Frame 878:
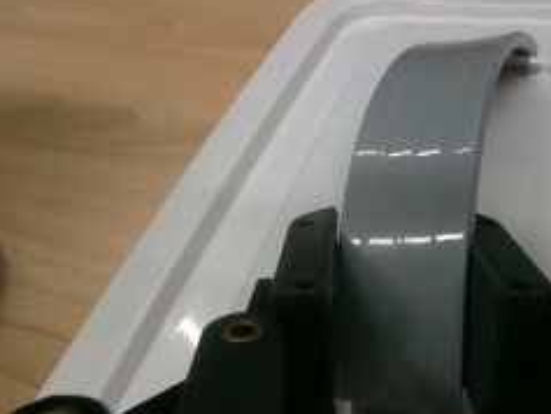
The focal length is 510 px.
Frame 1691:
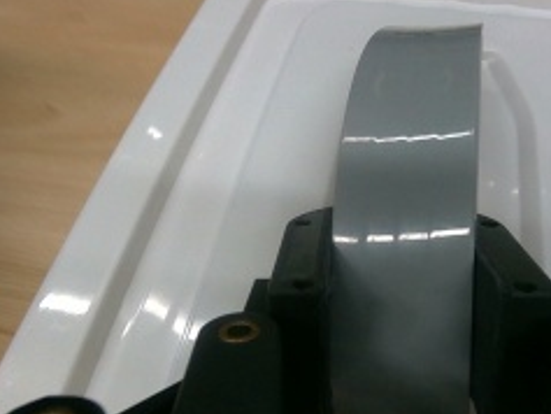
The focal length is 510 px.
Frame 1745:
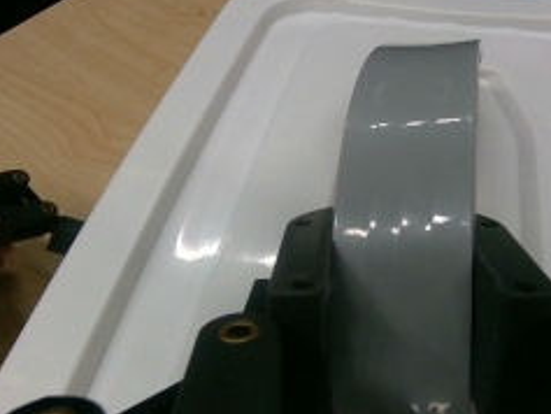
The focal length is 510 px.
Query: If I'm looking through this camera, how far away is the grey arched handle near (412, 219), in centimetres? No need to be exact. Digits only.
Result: 10
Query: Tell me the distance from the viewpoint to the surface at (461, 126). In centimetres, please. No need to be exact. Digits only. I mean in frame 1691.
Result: 11
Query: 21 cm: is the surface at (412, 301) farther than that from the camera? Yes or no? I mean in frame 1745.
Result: no
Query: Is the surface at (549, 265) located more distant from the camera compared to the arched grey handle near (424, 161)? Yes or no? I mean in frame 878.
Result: yes
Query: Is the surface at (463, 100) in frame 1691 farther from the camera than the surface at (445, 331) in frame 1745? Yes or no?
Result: yes
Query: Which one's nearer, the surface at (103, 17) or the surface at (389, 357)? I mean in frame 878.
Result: surface at (389, 357)
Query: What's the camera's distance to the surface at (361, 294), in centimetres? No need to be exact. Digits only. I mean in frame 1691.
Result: 9
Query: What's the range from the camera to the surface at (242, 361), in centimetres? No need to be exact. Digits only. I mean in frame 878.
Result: 6
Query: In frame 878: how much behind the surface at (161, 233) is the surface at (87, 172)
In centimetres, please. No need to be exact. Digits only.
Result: 5
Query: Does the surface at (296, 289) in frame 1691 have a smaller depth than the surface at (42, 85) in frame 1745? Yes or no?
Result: yes
